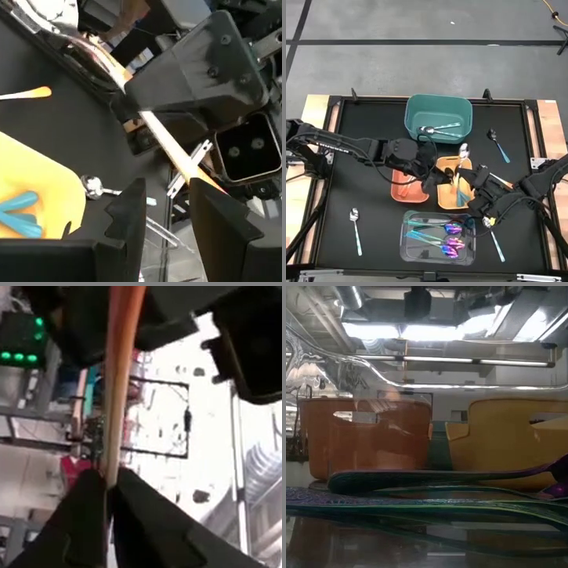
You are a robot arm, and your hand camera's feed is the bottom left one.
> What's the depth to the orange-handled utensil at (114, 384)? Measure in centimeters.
8.4cm.
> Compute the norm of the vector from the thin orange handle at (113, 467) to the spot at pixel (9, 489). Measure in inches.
That's roughly 168.1in.
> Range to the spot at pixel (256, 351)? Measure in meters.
It's 0.194m away.
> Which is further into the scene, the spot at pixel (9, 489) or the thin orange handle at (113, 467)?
Probably the spot at pixel (9, 489).
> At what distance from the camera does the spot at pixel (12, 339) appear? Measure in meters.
Approximately 3.490m.
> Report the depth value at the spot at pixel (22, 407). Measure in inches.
It's about 140.7in away.
